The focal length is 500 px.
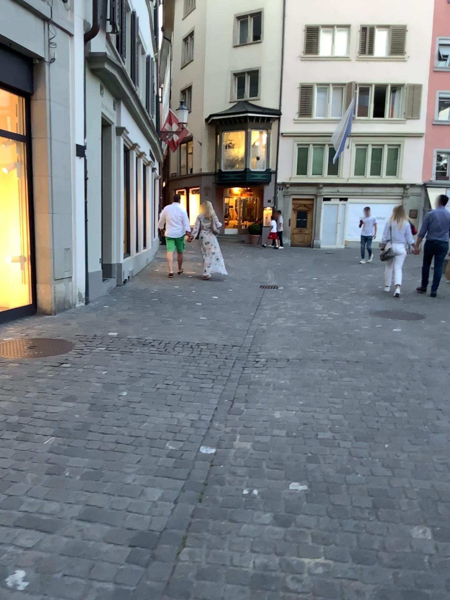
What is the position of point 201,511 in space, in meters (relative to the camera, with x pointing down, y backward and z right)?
(1.00, -2.29, -0.10)

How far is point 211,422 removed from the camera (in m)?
3.29

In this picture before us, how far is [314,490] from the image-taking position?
244 cm

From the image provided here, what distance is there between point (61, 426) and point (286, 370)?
6.58 feet

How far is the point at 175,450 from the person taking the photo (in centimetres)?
288

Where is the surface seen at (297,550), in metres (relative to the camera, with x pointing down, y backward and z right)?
(1.04, -2.00, 0.30)

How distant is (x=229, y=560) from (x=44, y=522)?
32.8 inches

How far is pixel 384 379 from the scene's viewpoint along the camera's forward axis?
13.5 ft

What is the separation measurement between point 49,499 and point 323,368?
2.71 metres

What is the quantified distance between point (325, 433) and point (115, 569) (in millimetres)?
1609

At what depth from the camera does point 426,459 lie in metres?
2.75

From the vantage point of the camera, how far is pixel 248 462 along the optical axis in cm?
276

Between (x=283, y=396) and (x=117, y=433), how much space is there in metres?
1.32

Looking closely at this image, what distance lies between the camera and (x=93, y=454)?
276cm

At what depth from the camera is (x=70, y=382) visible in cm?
391

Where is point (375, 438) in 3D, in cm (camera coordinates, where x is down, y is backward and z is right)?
(88, -302, 92)

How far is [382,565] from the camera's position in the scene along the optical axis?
1924 mm
